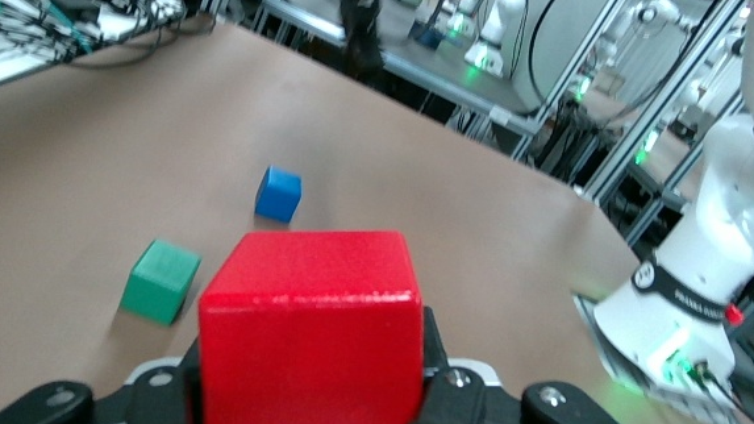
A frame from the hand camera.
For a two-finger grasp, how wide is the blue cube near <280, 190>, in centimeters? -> 5.6cm
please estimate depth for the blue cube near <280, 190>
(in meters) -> 0.679m
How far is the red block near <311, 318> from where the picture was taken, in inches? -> 4.5in
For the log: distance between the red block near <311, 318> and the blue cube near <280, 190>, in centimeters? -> 57.2cm
